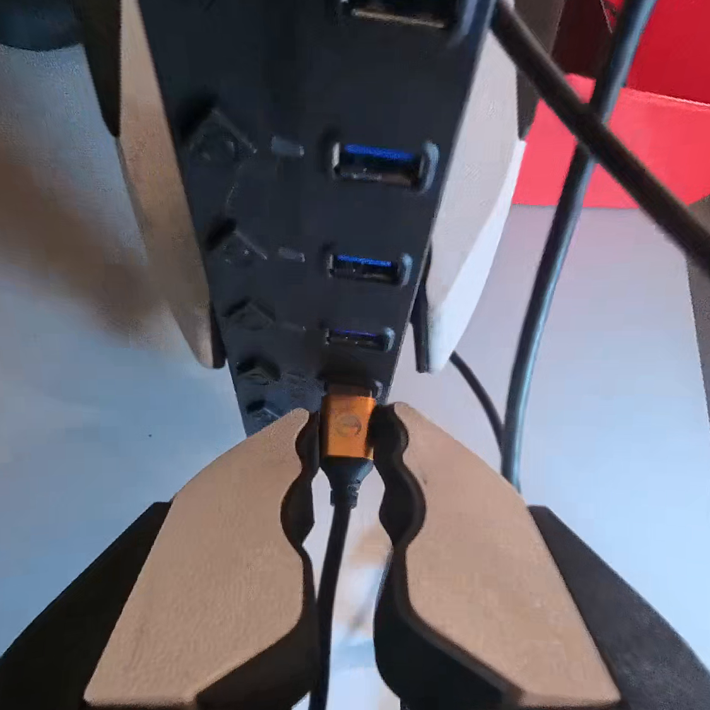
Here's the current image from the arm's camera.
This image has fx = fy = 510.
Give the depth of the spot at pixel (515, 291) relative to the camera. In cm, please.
33.6 cm
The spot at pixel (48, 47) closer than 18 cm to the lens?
no
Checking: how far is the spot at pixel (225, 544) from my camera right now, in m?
0.081 m
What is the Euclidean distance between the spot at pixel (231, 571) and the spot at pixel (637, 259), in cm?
42.3 cm
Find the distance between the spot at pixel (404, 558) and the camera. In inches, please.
3.1 in
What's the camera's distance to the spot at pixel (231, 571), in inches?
3.0 in
